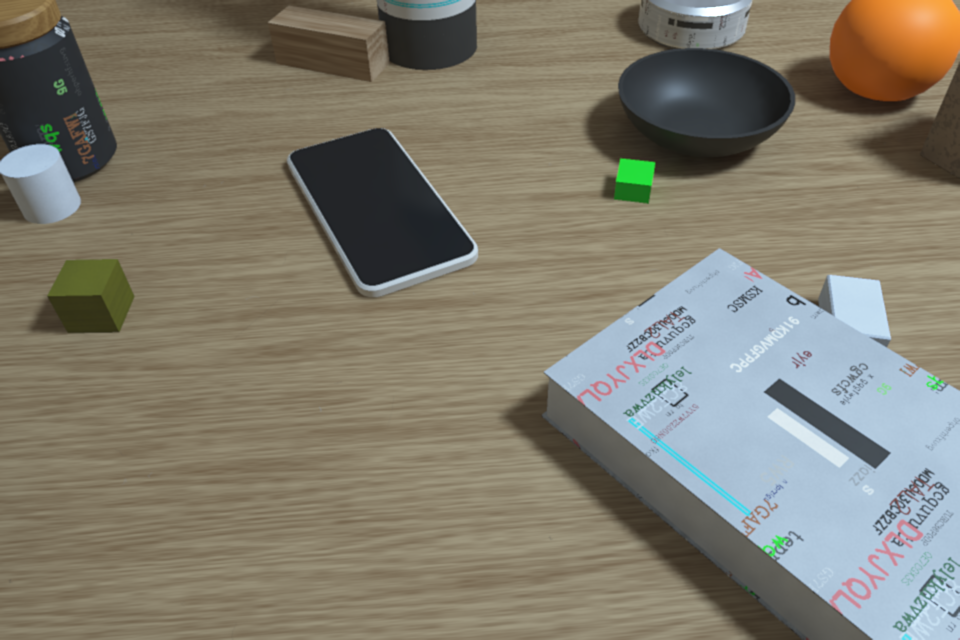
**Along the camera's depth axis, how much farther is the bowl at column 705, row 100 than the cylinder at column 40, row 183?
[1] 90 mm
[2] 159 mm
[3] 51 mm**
1

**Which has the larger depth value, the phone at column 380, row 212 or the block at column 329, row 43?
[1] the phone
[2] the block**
2

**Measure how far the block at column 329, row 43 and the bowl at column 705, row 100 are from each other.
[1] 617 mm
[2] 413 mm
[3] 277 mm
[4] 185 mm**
3

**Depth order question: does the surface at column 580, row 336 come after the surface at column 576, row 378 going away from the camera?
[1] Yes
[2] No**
1

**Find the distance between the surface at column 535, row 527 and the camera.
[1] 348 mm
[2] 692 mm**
1

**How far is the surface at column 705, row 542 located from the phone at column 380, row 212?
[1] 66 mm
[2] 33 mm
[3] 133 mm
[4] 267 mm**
4

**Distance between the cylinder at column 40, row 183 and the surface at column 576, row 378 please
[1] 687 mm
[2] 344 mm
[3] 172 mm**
2

